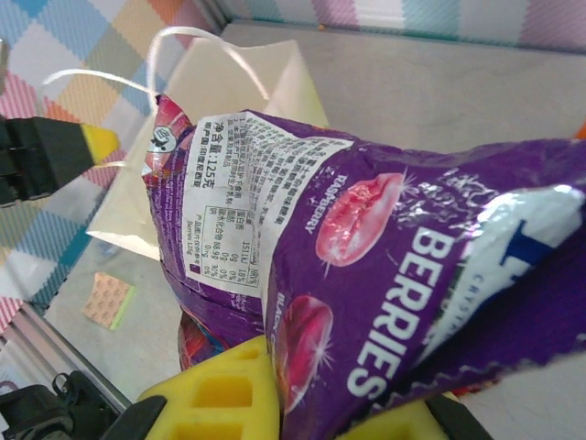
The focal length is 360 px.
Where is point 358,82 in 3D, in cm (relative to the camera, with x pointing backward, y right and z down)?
(-59.4, 11.6, -22.9)

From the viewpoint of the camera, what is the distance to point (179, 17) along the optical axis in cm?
75.2

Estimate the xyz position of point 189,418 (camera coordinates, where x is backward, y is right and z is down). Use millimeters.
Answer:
(-58, -16, 32)

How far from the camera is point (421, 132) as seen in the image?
519mm

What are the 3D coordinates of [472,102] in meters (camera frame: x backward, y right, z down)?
(-0.507, 0.260, -0.169)

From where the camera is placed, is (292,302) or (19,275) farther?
(19,275)

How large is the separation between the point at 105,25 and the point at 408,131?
0.563 meters

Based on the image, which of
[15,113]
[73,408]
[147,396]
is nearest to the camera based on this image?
[147,396]

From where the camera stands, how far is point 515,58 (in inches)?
19.98

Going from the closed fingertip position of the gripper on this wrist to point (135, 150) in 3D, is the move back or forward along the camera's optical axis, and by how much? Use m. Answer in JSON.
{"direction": "forward", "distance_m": 0.249}

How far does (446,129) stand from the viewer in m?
0.506

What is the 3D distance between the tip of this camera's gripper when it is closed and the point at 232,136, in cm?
6.0

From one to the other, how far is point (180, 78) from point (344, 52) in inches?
14.99

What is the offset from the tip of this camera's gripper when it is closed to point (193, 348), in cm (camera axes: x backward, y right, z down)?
(-2.6, -3.3, 0.7)

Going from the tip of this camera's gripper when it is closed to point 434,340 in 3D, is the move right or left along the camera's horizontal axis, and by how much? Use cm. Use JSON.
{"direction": "right", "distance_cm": 1.8}

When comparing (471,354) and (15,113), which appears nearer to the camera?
(471,354)

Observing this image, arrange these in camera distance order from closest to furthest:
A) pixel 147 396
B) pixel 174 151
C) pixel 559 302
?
pixel 559 302 → pixel 147 396 → pixel 174 151

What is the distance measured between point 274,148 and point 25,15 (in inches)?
26.74

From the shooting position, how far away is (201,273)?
9.9 centimetres

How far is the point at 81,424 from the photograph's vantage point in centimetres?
47.5

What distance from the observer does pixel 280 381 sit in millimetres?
62

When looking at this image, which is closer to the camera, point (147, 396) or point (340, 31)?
point (147, 396)

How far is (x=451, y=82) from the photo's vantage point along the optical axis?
0.530 metres

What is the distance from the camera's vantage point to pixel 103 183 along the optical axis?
74.5cm

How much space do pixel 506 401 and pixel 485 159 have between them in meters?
0.422

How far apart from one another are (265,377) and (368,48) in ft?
2.136

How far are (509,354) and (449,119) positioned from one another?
1.748 feet
